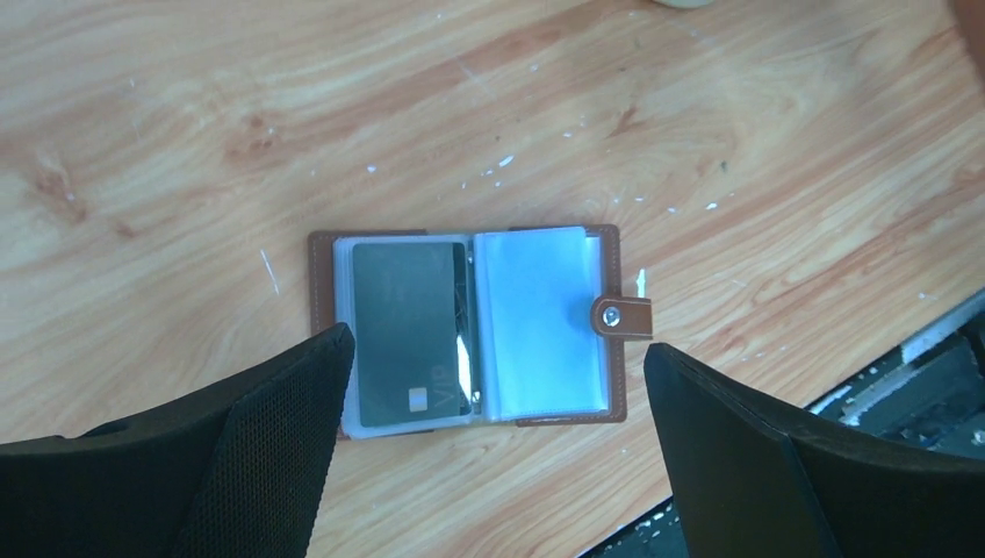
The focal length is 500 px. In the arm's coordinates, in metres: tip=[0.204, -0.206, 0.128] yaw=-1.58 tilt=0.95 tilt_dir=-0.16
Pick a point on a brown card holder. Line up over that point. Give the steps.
Brown card holder: pixel (624, 328)
Where the gripper would land: (460, 334)
Gap right in the image ≈ 0.079 m
Gap up in the image ≈ 0.004 m
Image right, in the arm's axes = (cos(yaw), sin(yaw)) = (cos(-1.58), sin(-1.58)) = (-0.009, -1.000)
Image up, in the arm's axes = (-sin(yaw), cos(yaw)) = (1.000, -0.009)
Move = gap right * image right + gap up * image up = 0.079 * (-0.009, -1.000) + 0.004 * (1.000, -0.009) = (0.003, -0.079) m
Target = tip + move = (0.204, -0.206) + (0.003, -0.079) = (0.207, -0.285) m
Length of the move = sqrt(0.003^2 + (-0.079)^2) = 0.079 m
Lined up before moving (within 0.02 m)? 0.079 >= 0.02, so no
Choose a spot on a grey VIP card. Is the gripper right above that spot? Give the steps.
Grey VIP card: pixel (408, 310)
Where the gripper would land: (460, 334)
Gap right in the image ≈ -0.026 m
Gap up in the image ≈ 0.011 m
Image right, in the arm's axes = (cos(yaw), sin(yaw)) = (cos(-1.58), sin(-1.58)) = (-0.009, -1.000)
Image up, in the arm's axes = (-sin(yaw), cos(yaw)) = (1.000, -0.009)
Move = gap right * image right + gap up * image up = -0.026 * (-0.009, -1.000) + 0.011 * (1.000, -0.009) = (0.011, 0.026) m
Target = tip + move = (0.204, -0.206) + (0.011, 0.026) = (0.215, -0.180) m
Length of the move = sqrt(0.011^2 + 0.026^2) = 0.028 m
Lined up (within 0.02 m)? 0.028 >= 0.02, so no
